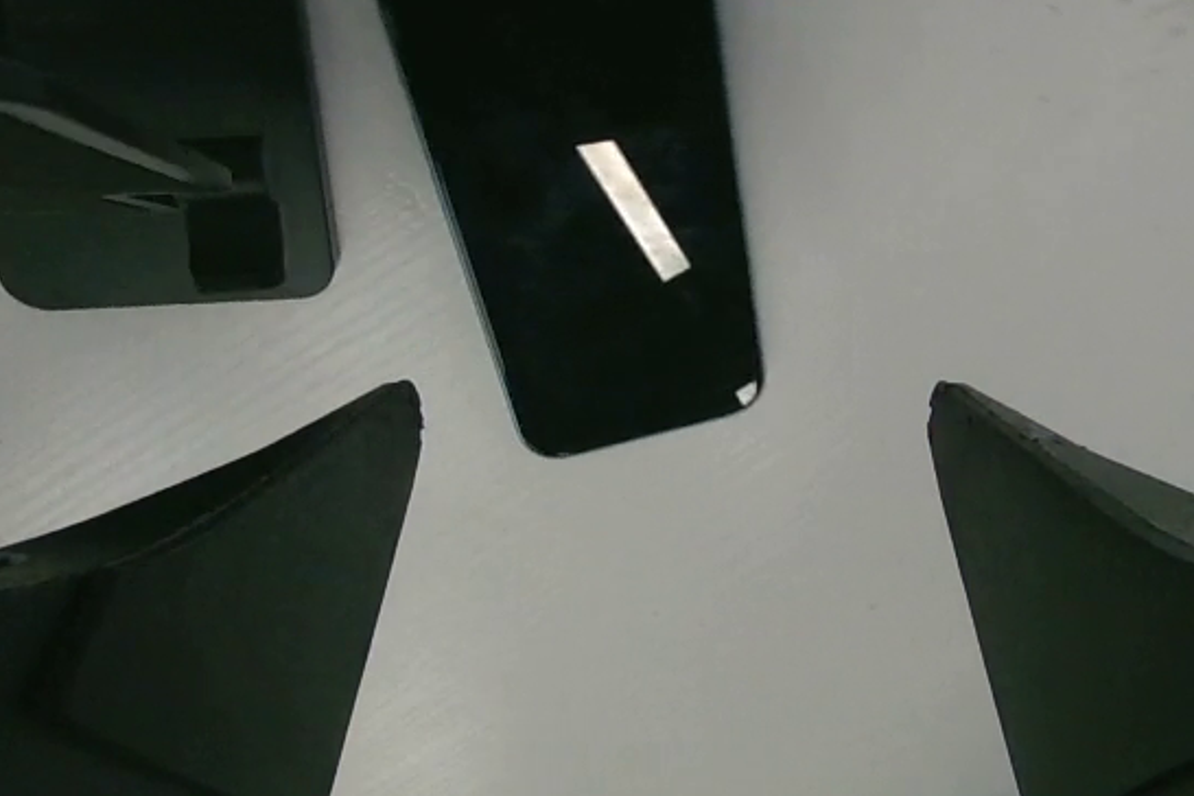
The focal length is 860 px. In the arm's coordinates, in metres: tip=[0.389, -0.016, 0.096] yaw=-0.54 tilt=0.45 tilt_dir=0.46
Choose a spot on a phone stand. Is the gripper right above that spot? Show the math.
Phone stand: at (193, 171)
Going straight down, the gripper lands at: (600, 230)
Gap right in the picture ≈ -0.074 m
Gap up in the picture ≈ 0.038 m
Picture right, in the arm's axes = (cos(yaw), sin(yaw)) = (cos(-0.54), sin(-0.54)) = (0.858, -0.514)
Picture up, in the arm's axes = (-sin(yaw), cos(yaw)) = (0.514, 0.858)
Move = gap right × picture right + gap up × picture up = -0.074 × (0.858, -0.514) + 0.038 × (0.514, 0.858) = (-0.044, 0.071) m
Target = tip + move = (0.389, -0.016) + (-0.044, 0.071) = (0.345, 0.055) m
Distance to move = √((-0.044)² + 0.071²) = 0.084 m
Lined up (within 0.02 m)? 0.084 ≥ 0.02, so no
